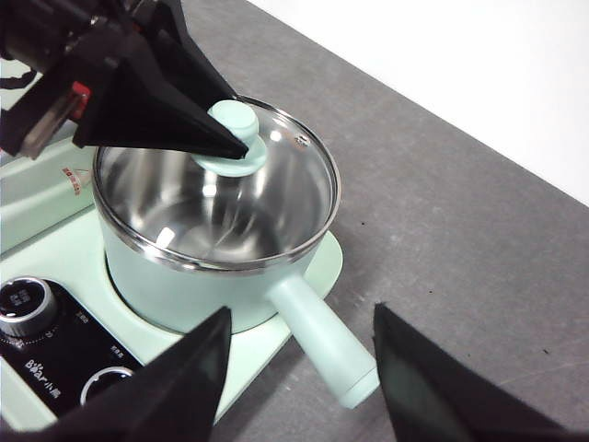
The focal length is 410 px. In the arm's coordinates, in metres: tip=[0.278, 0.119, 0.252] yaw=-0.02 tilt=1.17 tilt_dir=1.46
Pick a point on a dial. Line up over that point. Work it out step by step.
Dial: at (23, 307)
Spot straight below the gripper: below the picture
Gap right in the picture ~ -0.144 m
Gap up in the picture ~ 0.075 m
Picture right, in the arm's axes = (cos(yaw), sin(yaw)) = (cos(-0.02), sin(-0.02)) = (1.000, -0.020)
Picture up, in the arm's axes = (-sin(yaw), cos(yaw)) = (0.020, 1.000)
Move = gap right * picture right + gap up * picture up = -0.144 * (1.000, -0.020) + 0.075 * (0.020, 1.000) = (-0.142, 0.078) m
Target = tip + move = (0.278, 0.119) + (-0.142, 0.078) = (0.136, 0.197) m
Distance to move = sqrt((-0.142)**2 + 0.078**2) = 0.162 m
Lined up to begin with (within 0.02 m)? 0.162 >= 0.02, so no
